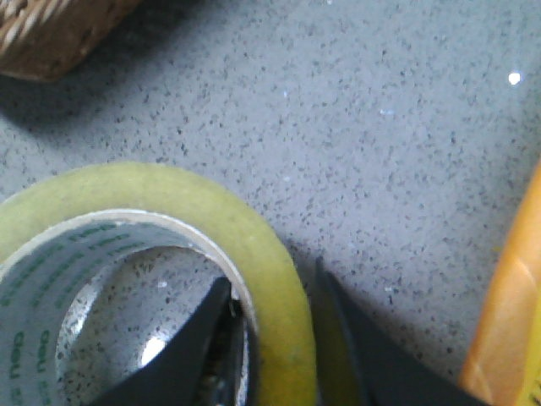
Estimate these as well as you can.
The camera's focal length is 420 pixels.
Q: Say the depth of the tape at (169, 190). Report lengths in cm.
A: 10.1
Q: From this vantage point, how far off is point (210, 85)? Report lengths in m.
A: 0.226
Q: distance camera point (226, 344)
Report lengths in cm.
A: 9.2
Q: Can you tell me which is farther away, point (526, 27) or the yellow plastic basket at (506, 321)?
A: point (526, 27)
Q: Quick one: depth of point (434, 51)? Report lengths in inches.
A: 9.0
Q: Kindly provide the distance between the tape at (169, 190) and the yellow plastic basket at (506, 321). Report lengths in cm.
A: 8.7
